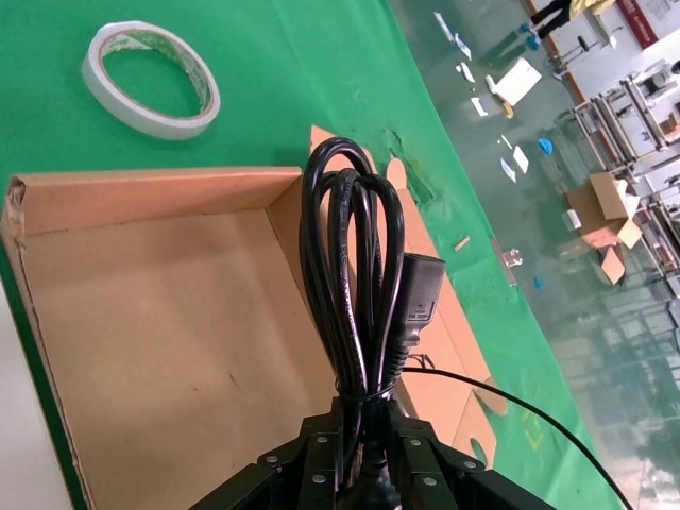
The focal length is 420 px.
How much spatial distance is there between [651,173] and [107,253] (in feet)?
23.419

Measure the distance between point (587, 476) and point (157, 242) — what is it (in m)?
0.601

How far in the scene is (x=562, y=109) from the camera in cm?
542.8

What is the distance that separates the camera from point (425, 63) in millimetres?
2843

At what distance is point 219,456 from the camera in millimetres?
236

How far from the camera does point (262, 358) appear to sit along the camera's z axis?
0.281 m

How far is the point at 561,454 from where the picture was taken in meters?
0.520

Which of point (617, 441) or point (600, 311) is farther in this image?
point (600, 311)

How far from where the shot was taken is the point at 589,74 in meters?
5.930

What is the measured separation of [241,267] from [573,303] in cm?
329.7

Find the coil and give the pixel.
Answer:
(356, 267)

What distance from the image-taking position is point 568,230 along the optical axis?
12.021 feet

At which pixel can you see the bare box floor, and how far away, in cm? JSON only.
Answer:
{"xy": [160, 320], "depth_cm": 24.3}

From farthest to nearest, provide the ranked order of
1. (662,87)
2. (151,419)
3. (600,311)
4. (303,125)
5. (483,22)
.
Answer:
1. (662,87)
2. (483,22)
3. (600,311)
4. (303,125)
5. (151,419)

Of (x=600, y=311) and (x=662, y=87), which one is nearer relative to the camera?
(x=600, y=311)

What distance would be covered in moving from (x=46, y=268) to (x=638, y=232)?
452.9cm

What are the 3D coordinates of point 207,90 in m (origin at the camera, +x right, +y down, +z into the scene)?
(-0.106, -0.131, 0.325)

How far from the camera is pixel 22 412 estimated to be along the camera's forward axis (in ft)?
0.601

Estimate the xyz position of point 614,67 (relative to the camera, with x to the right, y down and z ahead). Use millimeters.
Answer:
(3800, -2656, 5742)
